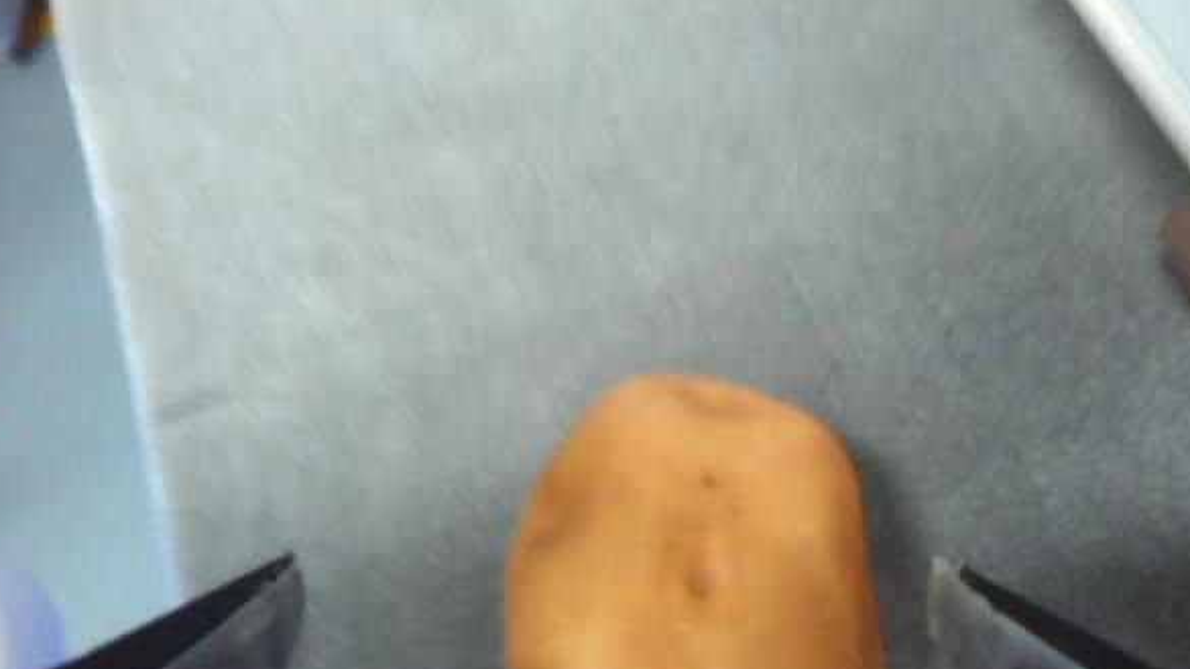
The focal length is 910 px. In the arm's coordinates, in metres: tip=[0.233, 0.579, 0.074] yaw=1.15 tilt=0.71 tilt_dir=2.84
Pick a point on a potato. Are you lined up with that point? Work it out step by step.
Potato: at (690, 619)
Going straight down, the gripper lands at: (633, 580)
Gap right in the picture: about 0.008 m
Gap up in the picture: about -0.006 m
Picture right, in the arm's axes = (cos(yaw), sin(yaw)) = (cos(1.15), sin(1.15)) = (0.408, 0.913)
Picture up, in the arm's axes = (-sin(yaw), cos(yaw)) = (-0.913, 0.408)
Move = gap right * picture right + gap up * picture up = 0.008 * (0.408, 0.913) + (-0.006) * (-0.913, 0.408) = (0.009, 0.005) m
New position = tip + move = (0.233, 0.579) + (0.009, 0.005) = (0.242, 0.584) m
Length of the move = sqrt(0.009^2 + 0.005^2) = 0.010 m
Lined up (within 0.02 m)? 0.010 < 0.02, so yes
